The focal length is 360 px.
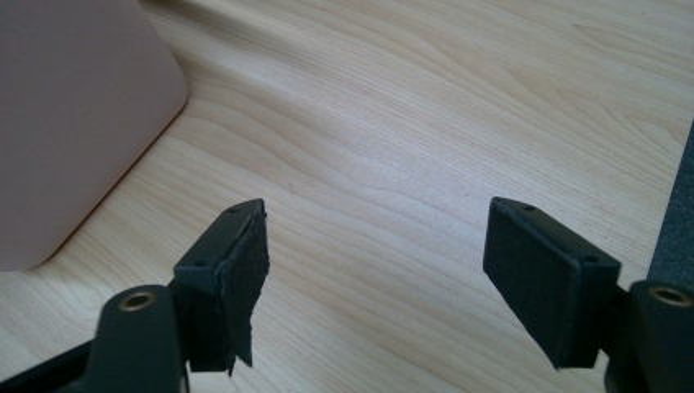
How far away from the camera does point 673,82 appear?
0.697 ft

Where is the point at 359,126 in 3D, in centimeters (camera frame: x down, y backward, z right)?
(-4.2, -21.4, 0.8)

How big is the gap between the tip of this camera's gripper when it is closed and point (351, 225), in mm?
80

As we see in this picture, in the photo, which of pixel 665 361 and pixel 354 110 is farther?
pixel 354 110

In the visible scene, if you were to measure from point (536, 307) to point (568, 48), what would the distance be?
0.215 m

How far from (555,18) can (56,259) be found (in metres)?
0.340

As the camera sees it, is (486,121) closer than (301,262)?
No

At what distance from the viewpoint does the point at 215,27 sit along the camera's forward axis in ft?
0.829

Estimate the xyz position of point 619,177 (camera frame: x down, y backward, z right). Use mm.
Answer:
(-10, -192, 149)

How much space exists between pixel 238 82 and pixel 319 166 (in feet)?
0.276

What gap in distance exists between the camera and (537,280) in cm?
7.9

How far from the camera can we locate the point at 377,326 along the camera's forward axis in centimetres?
17.2

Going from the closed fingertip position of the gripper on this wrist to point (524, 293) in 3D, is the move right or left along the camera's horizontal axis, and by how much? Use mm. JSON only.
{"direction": "right", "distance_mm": 34}

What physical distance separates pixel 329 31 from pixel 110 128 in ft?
0.489

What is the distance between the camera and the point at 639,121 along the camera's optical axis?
20.4 cm

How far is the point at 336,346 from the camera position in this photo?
0.170 meters

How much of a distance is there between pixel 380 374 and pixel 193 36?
0.247 m

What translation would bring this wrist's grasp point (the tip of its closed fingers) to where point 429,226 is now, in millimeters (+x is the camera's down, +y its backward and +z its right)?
(10, -77, 35)

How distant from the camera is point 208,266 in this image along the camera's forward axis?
66mm

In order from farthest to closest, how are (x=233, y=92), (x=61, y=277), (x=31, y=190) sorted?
(x=233, y=92) → (x=61, y=277) → (x=31, y=190)

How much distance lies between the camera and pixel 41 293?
7.38 inches

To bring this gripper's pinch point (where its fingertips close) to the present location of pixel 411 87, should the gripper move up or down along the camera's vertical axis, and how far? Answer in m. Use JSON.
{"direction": "up", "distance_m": 0.075}

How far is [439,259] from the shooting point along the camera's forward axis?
182 millimetres

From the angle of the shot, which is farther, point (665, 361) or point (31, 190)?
point (31, 190)

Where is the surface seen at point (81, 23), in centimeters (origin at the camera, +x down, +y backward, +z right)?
(-7.3, -15.0, -11.3)

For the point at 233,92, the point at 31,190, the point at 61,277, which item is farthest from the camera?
the point at 233,92

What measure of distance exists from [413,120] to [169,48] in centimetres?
17.7
